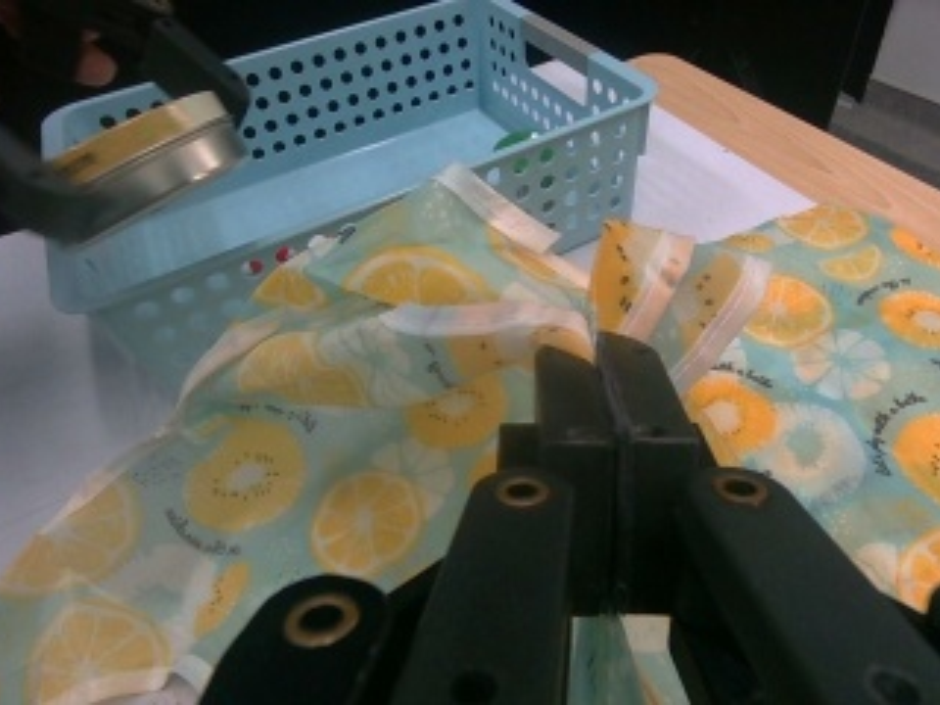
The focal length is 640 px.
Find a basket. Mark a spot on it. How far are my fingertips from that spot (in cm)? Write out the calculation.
Where the fingertips would meet: at (583, 389), depth ≈ 11.2 cm
Basket: at (395, 95), depth ≈ 46.2 cm
Ahead = object depth - fingertip depth = 46.2 - 11.2 = 35.0 cm
Right of the fingertips ≈ -10.9 cm
Down from the fingertips ≈ -19.3 cm
Distance = sqrt(ahead^2 + right^2 + down^2) = sqrt(35.0^2 + (-10.9)^2 + (-19.3)^2) = 41.4 cm
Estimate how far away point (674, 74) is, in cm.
56.3
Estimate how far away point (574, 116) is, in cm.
39.7
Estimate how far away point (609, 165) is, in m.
0.34
